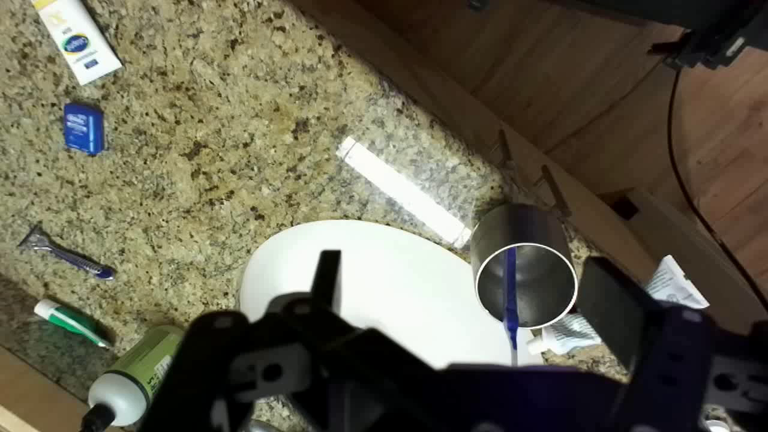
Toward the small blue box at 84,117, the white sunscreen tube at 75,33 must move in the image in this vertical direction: down.
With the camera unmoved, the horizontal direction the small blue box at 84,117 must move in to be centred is right.
